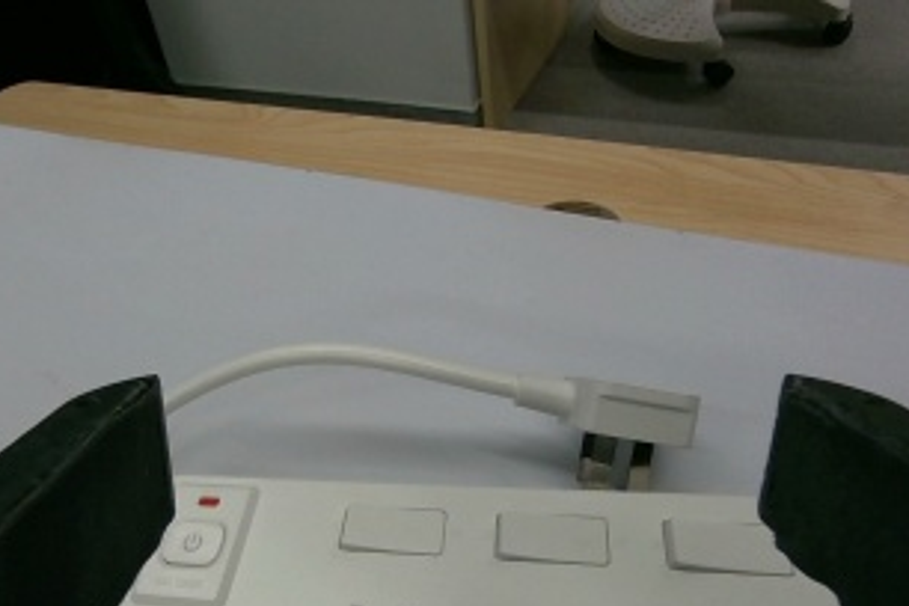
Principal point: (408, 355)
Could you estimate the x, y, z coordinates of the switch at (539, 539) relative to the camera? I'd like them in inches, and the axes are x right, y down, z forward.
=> [1.4, 1.9, 6.9]
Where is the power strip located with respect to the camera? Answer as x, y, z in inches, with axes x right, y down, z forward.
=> [-0.8, 2.6, 6.8]
